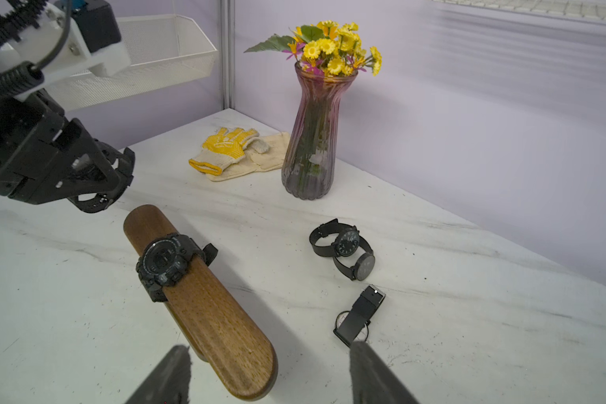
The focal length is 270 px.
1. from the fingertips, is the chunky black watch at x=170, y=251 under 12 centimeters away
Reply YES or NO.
NO
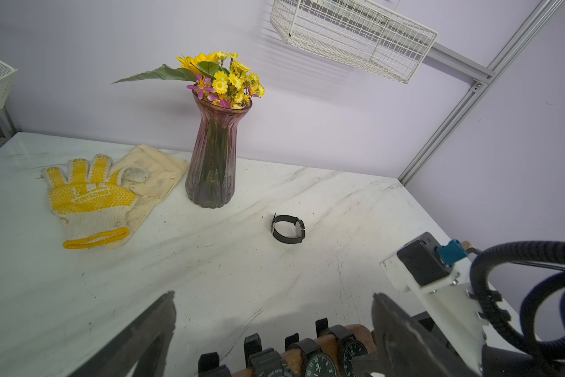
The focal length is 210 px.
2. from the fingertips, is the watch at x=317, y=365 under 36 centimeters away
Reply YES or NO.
YES
